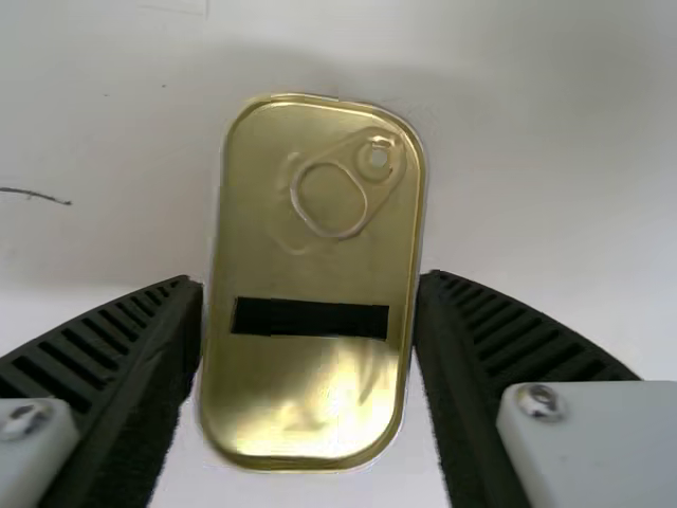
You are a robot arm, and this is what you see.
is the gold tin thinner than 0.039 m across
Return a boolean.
False
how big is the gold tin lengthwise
0.103 m or so.
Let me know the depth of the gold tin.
Roughly 0.113 m.
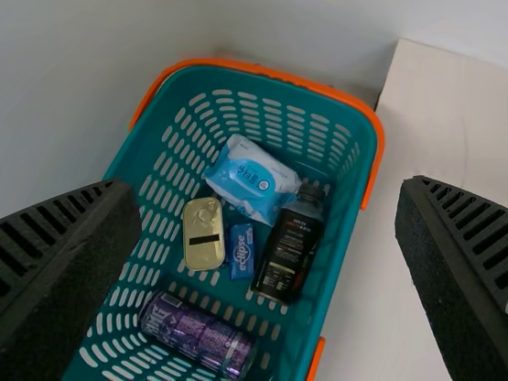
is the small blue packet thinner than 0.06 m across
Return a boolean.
True
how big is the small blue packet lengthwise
0.077 m or so.
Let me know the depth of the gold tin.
Roughly 0.506 m.
